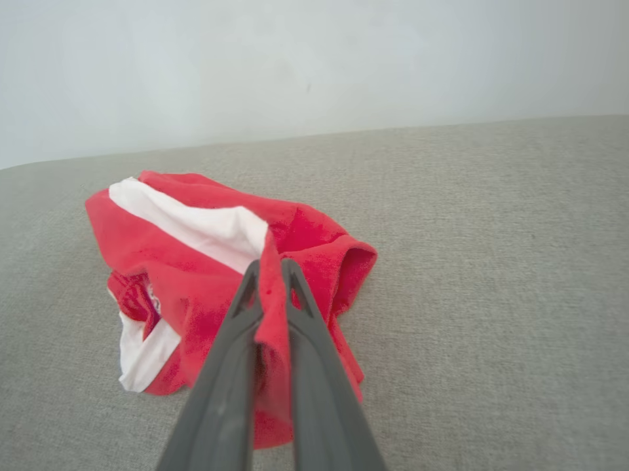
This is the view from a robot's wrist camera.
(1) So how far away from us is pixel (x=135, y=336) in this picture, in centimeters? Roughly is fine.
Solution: It's 18 centimeters away.
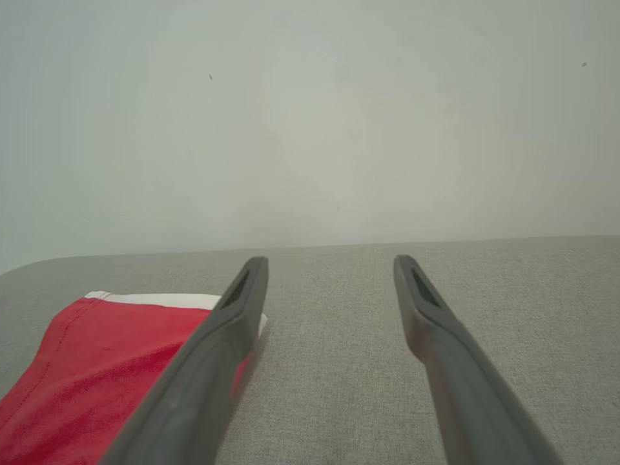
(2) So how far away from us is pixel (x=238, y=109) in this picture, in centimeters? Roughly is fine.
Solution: It's 53 centimeters away.
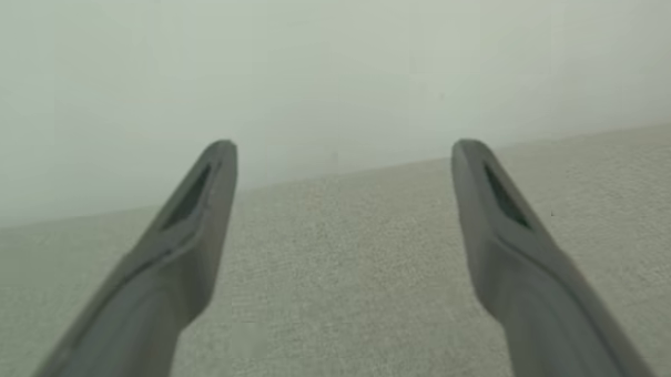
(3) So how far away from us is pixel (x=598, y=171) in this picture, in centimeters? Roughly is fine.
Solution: It's 38 centimeters away.
